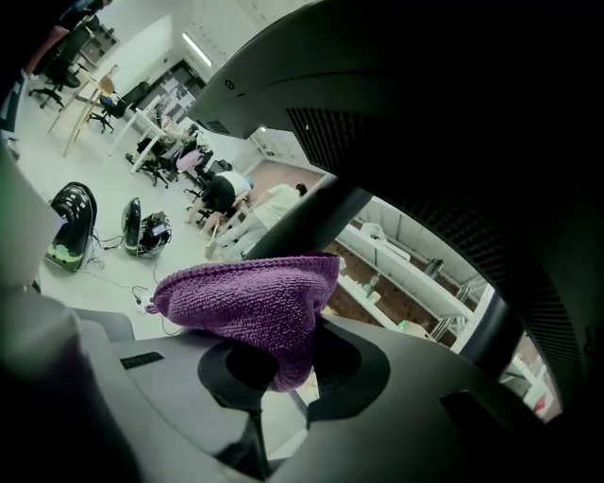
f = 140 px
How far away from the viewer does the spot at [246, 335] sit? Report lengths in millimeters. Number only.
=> 68
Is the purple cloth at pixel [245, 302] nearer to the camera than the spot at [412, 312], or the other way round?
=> purple cloth at pixel [245, 302]
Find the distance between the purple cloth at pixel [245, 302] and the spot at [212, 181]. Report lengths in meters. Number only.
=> 2.273
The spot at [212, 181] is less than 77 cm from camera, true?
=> no
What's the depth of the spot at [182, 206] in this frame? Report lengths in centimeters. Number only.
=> 223.2
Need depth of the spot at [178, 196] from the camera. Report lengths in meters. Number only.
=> 2.350
